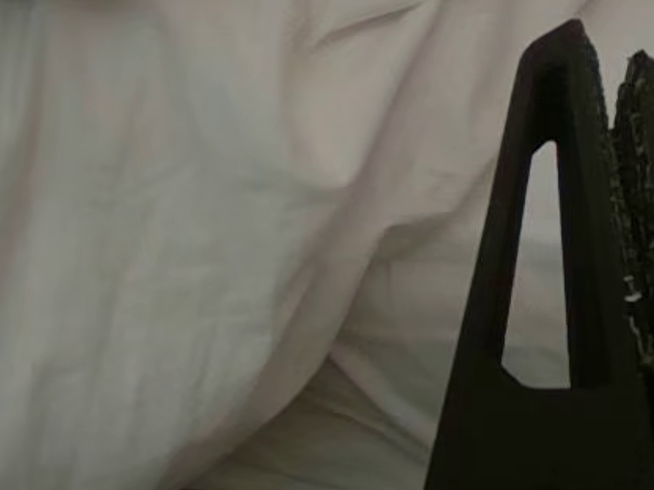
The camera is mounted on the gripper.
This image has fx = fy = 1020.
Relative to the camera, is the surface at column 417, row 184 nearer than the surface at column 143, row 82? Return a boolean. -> false
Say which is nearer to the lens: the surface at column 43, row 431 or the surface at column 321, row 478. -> The surface at column 43, row 431, I think.
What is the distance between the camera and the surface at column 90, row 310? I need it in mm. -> 365 mm or so.
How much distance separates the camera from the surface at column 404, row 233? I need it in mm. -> About 444 mm.
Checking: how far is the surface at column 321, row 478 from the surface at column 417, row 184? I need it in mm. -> ~212 mm
